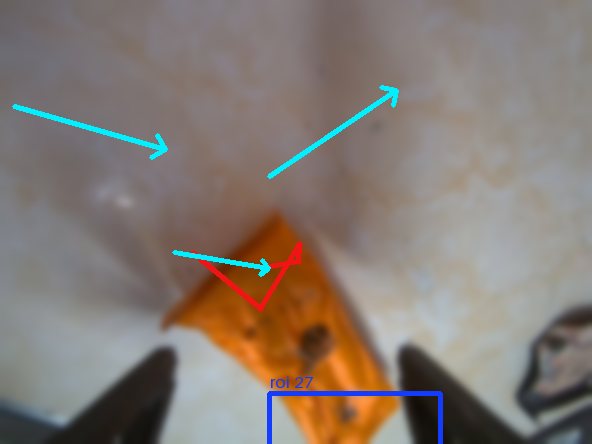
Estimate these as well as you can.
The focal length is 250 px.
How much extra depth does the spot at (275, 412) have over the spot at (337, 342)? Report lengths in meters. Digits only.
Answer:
0.027
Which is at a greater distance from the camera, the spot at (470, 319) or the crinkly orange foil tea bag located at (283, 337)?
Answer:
spot at (470, 319)
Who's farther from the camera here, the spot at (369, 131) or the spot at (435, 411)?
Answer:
spot at (369, 131)
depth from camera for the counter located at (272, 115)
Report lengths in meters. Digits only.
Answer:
0.096
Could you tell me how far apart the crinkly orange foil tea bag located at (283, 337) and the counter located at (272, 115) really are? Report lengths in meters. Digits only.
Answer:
0.085
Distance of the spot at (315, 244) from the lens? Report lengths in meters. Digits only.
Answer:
0.118
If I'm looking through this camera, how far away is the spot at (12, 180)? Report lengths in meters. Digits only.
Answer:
0.081
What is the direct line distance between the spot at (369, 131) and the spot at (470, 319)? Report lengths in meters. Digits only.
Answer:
0.132
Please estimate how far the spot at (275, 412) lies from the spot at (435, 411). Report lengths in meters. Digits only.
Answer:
0.102
